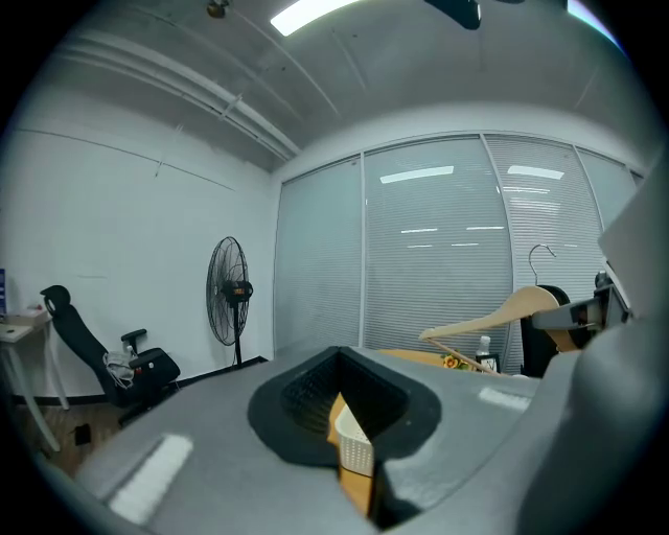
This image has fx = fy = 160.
Point column 450, row 256 has a depth from the camera of 0.92 m.
Point column 436, row 209 appears at a camera distance of 0.97 m.
The estimated distance from point column 204, row 311 to point column 436, row 209 is 2.16 m.
The actual distance between point column 347, row 305 and point column 368, row 247 is close to 0.50 m.
The camera is separated from point column 371, row 263 by 1.19 m.
The distance from the camera to point column 347, row 305 comes out to 1.26 m.
Point column 204, row 311 lies at roughly 1.23 m from the camera.
